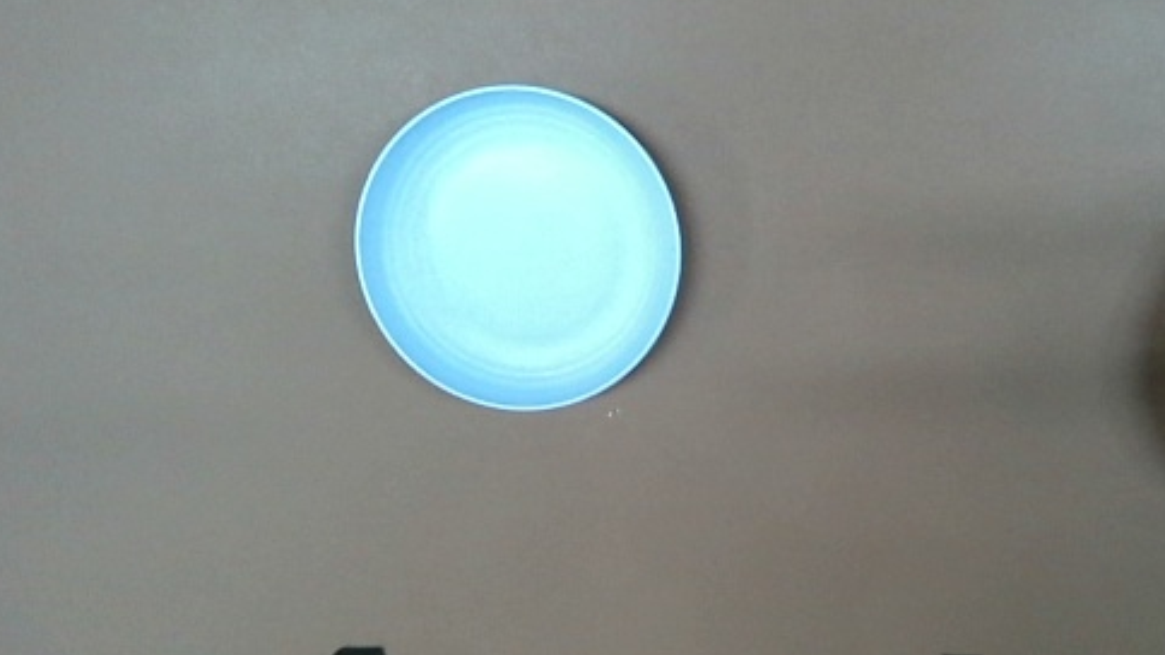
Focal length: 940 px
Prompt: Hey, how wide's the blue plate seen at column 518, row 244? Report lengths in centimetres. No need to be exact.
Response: Roughly 20 cm.

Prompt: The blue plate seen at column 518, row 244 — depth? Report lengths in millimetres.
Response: Roughly 585 mm.

